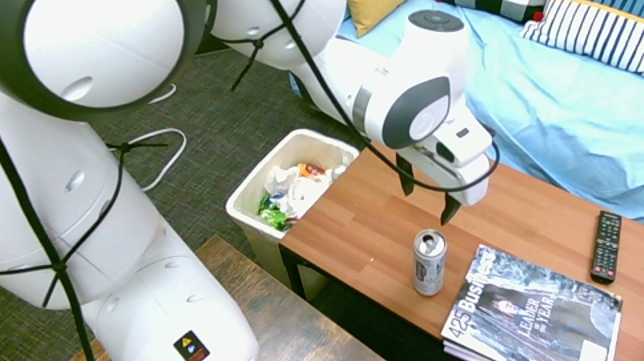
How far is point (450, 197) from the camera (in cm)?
78.0
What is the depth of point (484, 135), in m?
0.70
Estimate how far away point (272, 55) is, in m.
0.41
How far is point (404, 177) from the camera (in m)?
0.86
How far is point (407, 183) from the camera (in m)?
0.87
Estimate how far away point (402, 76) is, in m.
0.59
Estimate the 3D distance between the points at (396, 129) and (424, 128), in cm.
4.2
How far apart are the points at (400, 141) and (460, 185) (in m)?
0.16
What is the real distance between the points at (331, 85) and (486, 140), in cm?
22.0
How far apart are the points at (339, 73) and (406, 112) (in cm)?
9.9
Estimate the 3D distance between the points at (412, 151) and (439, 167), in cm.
5.7
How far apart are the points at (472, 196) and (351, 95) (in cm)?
23.3
